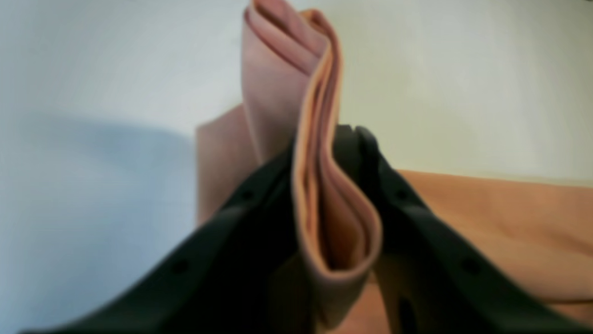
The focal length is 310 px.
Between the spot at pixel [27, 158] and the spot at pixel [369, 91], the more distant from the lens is the spot at pixel [369, 91].
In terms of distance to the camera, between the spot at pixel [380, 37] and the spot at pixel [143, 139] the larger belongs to the spot at pixel [380, 37].
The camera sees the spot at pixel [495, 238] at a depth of 19 cm.
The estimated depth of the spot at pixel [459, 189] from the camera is 21 cm.
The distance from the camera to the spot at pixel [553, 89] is 29 cm.
